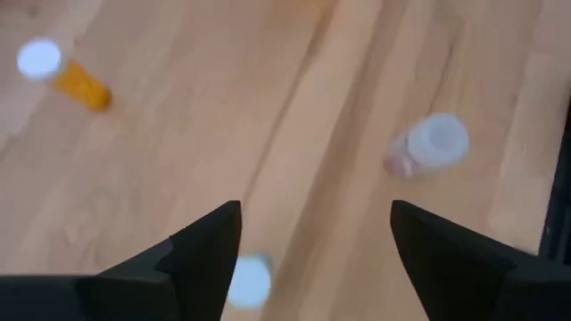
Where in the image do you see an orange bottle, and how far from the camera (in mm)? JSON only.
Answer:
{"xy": [66, 76], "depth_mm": 191}

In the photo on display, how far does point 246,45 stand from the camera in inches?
9.96

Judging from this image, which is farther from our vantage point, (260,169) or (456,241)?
(260,169)

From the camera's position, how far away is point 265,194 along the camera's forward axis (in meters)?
0.229

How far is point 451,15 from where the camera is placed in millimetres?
265

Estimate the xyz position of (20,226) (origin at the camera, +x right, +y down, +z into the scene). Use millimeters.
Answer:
(-203, 48, 217)

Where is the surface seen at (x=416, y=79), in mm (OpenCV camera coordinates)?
(112, -73, 252)

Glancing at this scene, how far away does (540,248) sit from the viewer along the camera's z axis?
22.8cm

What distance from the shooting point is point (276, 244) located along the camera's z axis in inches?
8.72

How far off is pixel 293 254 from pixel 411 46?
0.208 metres

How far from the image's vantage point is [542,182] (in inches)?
9.37

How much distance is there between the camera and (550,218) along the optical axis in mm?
233

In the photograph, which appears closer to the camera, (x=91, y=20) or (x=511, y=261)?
(x=511, y=261)

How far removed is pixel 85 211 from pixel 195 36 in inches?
6.71

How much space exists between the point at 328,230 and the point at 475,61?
0.660 feet

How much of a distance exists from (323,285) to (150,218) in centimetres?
14.2

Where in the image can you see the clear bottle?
[428,146]

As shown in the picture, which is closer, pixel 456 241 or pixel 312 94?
pixel 456 241

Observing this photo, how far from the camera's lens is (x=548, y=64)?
25.9 cm
